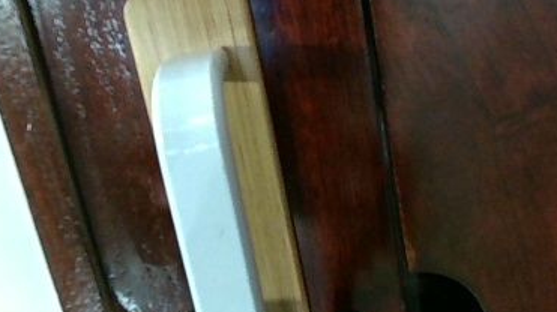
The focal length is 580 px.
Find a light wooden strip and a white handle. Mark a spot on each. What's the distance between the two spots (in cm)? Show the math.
Light wooden strip: at (188, 6), depth ≈ 13.7 cm
White handle: at (194, 152), depth ≈ 11.5 cm
Gap in the image plane ≈ 3.4 cm
Depth gap = 13.7 - 11.5 = 2.2 cm
Total distance = sqrt(gap in the image plane^2 + depth gap^2) = sqrt(3.4^2 + 2.2^2) = 4.0 cm
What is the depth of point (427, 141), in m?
0.15
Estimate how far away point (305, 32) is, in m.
0.14
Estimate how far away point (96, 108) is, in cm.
14.6
